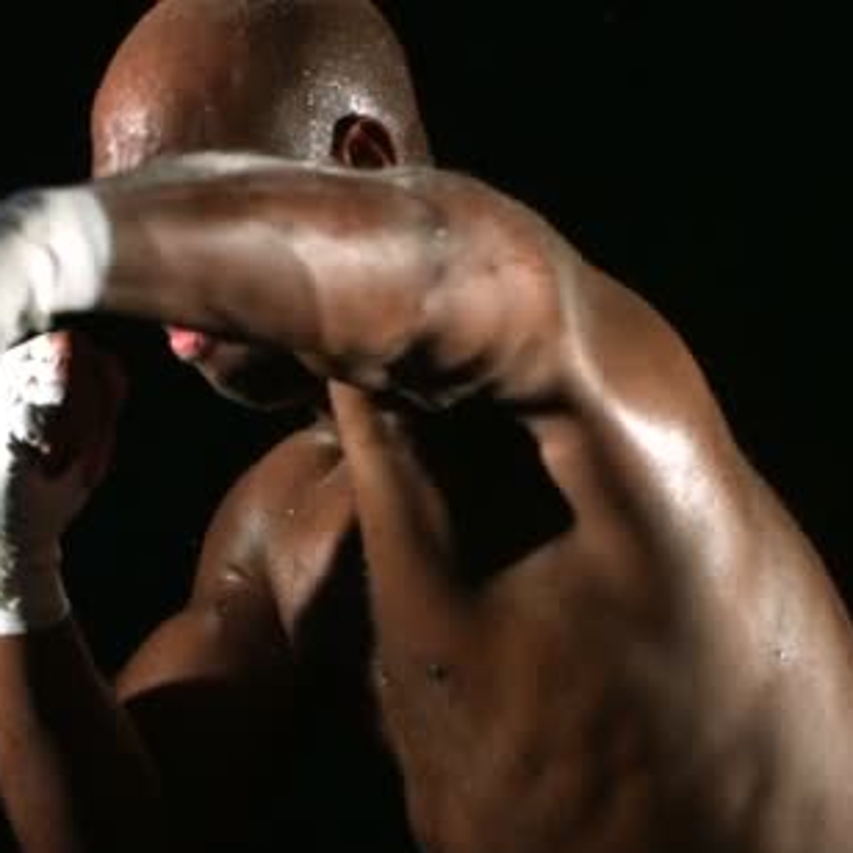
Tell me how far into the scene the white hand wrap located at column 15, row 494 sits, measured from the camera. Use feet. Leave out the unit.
5.5
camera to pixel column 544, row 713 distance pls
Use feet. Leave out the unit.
4.8
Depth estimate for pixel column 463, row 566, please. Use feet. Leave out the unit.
4.8
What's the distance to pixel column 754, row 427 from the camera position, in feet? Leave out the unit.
7.2
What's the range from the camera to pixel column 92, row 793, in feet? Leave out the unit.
5.9
